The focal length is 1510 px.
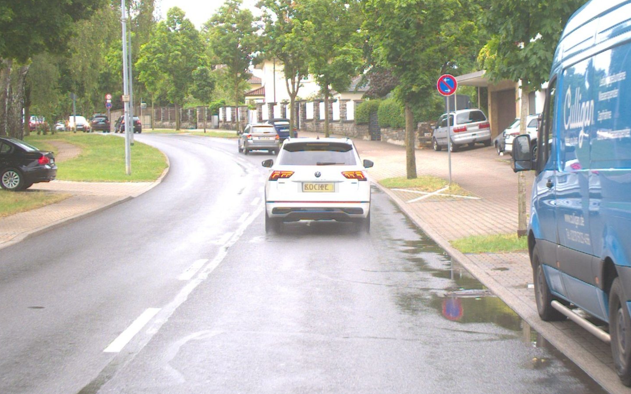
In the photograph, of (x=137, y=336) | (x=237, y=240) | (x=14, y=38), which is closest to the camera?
(x=137, y=336)

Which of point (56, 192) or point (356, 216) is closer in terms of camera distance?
point (356, 216)

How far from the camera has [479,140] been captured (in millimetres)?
64494

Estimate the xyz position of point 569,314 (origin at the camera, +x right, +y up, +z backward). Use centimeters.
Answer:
(204, -94, -1214)

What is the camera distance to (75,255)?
2156 centimetres

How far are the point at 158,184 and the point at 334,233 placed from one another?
19687 mm

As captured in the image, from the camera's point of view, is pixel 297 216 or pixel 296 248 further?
pixel 297 216

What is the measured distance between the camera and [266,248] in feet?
74.0

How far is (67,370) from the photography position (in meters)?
10.5

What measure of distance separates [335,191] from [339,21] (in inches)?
1782

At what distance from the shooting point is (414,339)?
12.1 meters

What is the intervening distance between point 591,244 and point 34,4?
25.4 meters

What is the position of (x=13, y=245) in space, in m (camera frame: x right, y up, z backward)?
(-4.61, -0.73, -23.09)

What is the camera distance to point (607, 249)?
9975 mm

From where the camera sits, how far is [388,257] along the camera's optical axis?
20897mm

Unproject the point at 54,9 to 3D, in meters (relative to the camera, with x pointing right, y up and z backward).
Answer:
(-5.87, 4.21, -33.93)

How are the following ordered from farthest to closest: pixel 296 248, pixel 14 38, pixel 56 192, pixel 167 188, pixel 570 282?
pixel 167 188, pixel 56 192, pixel 14 38, pixel 296 248, pixel 570 282

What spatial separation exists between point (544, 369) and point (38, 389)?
3528 millimetres

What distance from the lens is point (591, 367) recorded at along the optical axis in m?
10.6

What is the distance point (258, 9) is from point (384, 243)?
57.0m

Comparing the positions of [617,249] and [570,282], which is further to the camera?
[570,282]

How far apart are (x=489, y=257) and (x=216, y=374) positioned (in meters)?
10.3

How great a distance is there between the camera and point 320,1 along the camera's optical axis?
6906cm
